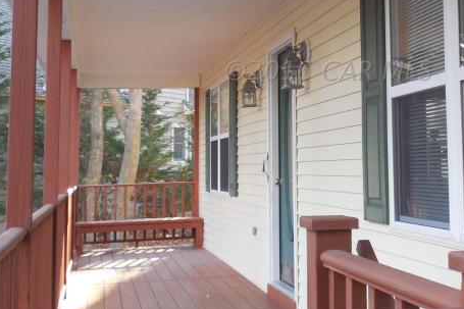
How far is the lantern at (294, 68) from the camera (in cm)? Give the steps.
Edge pixels: (296, 43), (291, 90)
Physical span: about 35.3 cm
Span in pixels = sqrt((296 - 291)^2 + (90 - 43)^2) = 47 px
Focal length: about 750 px
Distance = focal length * physical span / span in pixels = 750 * 35.3 / 47 = 563.3 cm
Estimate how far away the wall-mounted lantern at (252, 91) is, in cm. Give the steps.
Edge pixels: (256, 69), (249, 108)
Physical span: about 37.8 cm
Span in pixels = sqrt((256 - 249)^2 + (108 - 69)^2) = 40 px
Distance = focal length * physical span / span in pixels = 750 * 37.8 / 40 = 708.7 cm
